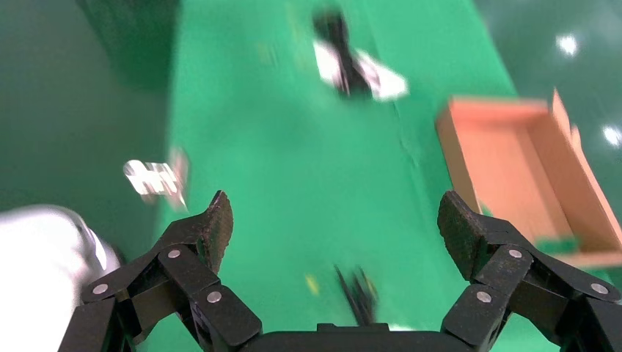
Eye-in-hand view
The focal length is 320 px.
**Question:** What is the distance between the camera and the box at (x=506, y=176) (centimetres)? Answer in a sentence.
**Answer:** The camera is 48.2 cm from the box at (x=506, y=176).

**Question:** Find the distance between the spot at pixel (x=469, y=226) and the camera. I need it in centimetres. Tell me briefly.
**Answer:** Somewhere near 11.8 cm.

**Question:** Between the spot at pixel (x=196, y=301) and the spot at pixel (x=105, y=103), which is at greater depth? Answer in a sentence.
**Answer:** I'd go with the spot at pixel (x=105, y=103).

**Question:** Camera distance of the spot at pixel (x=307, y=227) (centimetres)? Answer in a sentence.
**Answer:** It's 39.4 cm away.

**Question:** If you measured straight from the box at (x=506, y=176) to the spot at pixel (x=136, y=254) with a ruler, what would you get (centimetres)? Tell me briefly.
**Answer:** roughly 51.3 cm

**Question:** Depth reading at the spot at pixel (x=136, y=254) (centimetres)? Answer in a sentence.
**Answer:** It's roughly 34.8 cm from the lens.

